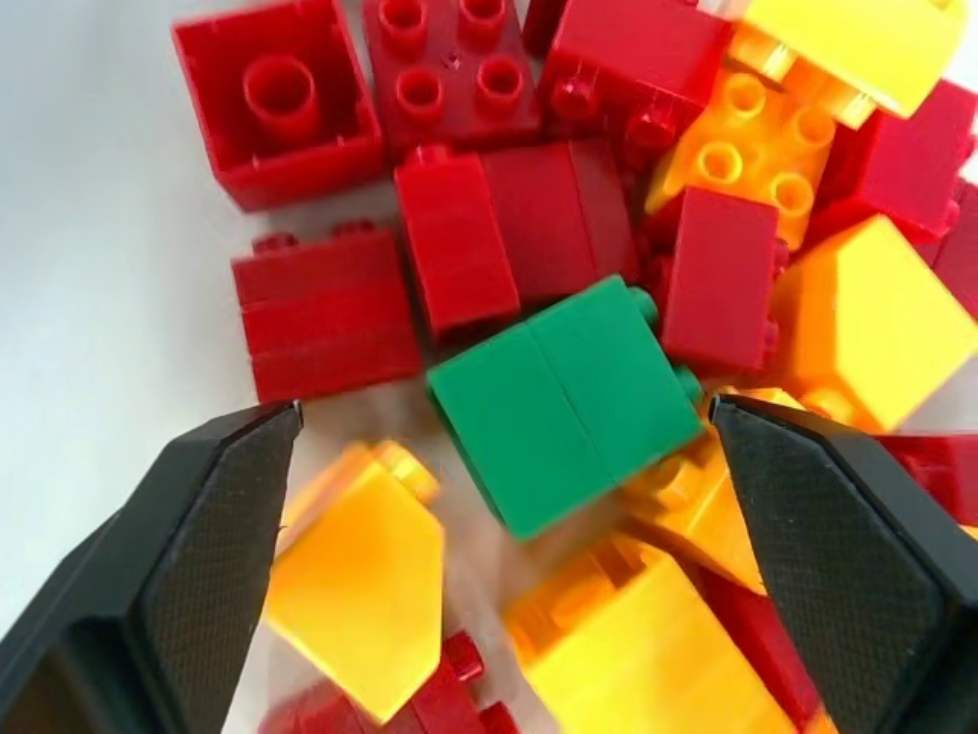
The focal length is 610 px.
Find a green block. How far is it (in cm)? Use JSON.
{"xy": [531, 457], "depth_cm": 10.0}
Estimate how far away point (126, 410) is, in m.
0.121
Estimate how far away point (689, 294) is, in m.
0.108
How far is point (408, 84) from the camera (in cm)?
11.2
